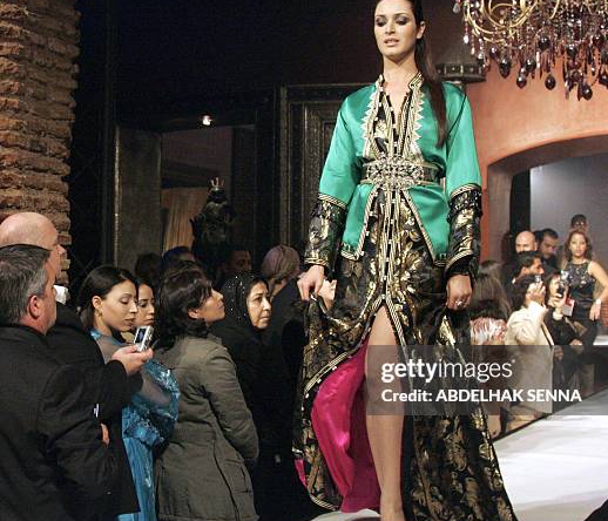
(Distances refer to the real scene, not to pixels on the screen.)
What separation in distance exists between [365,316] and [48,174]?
3010mm

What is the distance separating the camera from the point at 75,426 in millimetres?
2075

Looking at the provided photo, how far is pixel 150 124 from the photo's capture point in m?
8.30

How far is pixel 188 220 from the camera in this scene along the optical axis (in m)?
14.0

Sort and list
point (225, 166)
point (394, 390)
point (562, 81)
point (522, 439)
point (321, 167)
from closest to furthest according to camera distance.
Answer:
point (394, 390) → point (522, 439) → point (321, 167) → point (562, 81) → point (225, 166)

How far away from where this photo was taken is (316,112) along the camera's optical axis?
7762mm

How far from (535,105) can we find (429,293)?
7.03 meters

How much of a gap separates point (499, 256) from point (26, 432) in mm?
7782

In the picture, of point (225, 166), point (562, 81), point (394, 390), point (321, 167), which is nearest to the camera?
point (394, 390)

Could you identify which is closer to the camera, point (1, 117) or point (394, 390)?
point (394, 390)

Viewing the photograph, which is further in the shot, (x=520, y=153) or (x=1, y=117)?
(x=520, y=153)

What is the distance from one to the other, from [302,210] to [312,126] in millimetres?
582

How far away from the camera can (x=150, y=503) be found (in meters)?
2.99

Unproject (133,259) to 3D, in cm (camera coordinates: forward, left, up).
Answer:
(787, 119, 0)

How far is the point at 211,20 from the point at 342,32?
3.14 ft

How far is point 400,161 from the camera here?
2840 mm

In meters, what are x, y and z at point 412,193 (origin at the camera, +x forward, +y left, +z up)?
(2.82, -0.27, 0.17)

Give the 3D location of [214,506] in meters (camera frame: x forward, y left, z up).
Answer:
(3.23, 0.26, -0.70)

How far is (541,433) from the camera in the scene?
17.4 feet

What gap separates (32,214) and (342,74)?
5.61 m

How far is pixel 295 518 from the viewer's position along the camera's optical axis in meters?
4.05

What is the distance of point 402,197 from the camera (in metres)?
2.82

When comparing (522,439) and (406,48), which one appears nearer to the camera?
(406,48)
